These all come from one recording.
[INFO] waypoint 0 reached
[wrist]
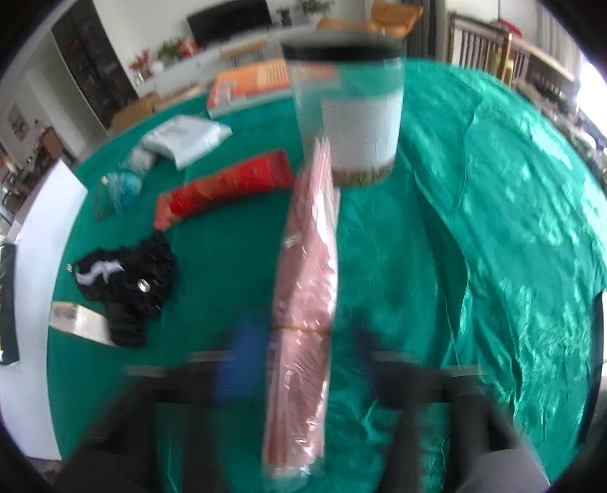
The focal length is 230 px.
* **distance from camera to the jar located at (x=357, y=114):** 11.4 cm
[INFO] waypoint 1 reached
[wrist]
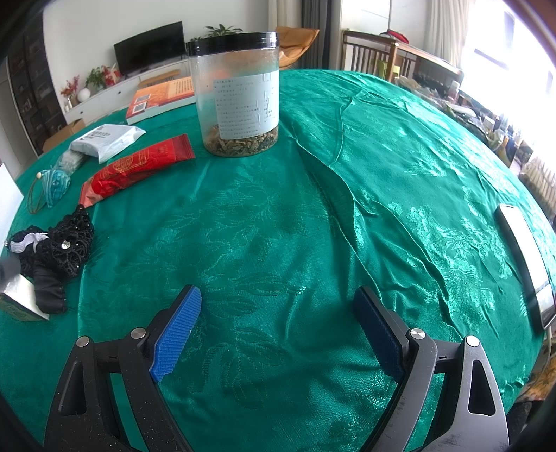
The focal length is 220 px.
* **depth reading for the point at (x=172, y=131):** 25.0 cm
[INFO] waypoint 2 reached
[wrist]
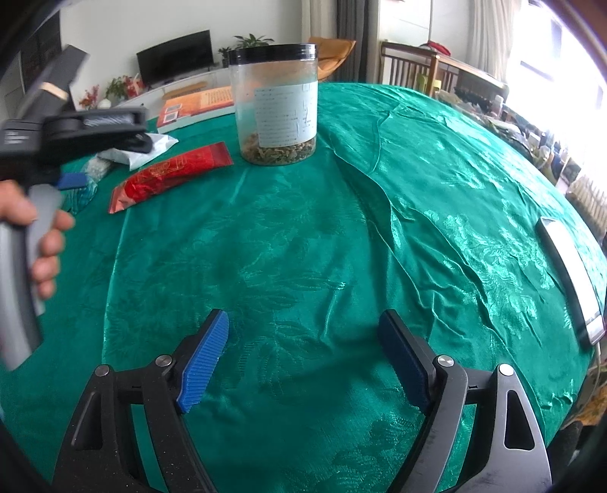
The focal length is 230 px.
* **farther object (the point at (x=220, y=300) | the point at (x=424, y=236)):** The point at (x=424, y=236)
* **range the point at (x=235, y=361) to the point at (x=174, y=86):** 284.8 cm
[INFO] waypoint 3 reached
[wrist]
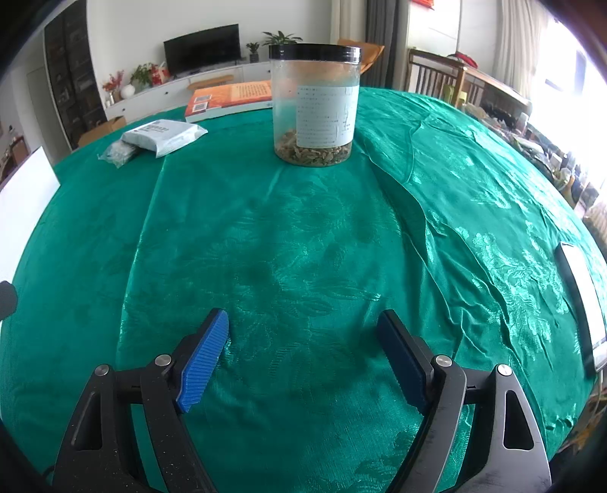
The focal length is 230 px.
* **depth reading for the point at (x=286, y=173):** 20.6 cm
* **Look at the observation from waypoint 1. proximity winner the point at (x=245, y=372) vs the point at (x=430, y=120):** The point at (x=245, y=372)
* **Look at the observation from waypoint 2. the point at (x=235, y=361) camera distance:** 10.6 cm
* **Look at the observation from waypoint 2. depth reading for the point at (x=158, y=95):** 179.5 cm
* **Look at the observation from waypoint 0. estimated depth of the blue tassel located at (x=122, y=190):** 20.8 cm
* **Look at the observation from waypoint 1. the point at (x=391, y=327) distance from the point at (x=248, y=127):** 18.2 cm
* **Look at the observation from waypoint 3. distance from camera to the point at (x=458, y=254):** 14.4 cm
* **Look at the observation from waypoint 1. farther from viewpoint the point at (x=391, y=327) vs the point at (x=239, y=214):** The point at (x=239, y=214)
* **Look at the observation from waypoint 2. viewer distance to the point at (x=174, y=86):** 180.4 cm
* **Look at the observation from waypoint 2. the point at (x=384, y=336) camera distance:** 10.3 cm
